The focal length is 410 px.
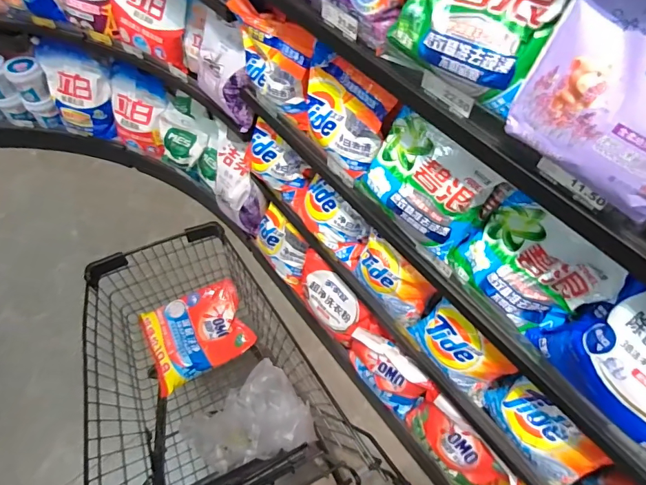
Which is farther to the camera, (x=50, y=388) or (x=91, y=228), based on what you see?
(x=91, y=228)

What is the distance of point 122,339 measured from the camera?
0.995m

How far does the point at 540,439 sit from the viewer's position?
0.841 meters

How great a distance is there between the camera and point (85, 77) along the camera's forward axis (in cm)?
178.3

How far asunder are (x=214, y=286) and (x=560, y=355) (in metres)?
0.885

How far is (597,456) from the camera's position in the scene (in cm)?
76.4

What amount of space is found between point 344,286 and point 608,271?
2.495ft

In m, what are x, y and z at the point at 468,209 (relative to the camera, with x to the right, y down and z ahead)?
(0.252, -0.057, 0.702)

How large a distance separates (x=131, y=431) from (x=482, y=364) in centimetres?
78.4

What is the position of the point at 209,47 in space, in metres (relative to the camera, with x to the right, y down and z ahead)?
(-0.329, -0.567, 1.180)

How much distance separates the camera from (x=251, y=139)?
4.105ft

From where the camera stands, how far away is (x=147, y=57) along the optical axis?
58.38 inches

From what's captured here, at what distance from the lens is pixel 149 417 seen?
1.010m

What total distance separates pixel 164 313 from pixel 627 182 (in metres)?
1.044

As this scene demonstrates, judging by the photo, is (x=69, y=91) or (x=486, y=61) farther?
(x=69, y=91)

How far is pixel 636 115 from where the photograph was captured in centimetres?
39.2

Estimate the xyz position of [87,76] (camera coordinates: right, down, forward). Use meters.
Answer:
(-1.028, -0.727, 1.774)

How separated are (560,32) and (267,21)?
0.691 m

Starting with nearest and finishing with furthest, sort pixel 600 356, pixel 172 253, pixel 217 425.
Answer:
pixel 600 356 < pixel 217 425 < pixel 172 253

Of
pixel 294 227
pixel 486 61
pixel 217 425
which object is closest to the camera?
pixel 486 61

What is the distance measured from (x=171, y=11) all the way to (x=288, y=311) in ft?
3.766

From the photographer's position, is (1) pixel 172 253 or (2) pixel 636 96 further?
(1) pixel 172 253

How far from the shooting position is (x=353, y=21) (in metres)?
0.663
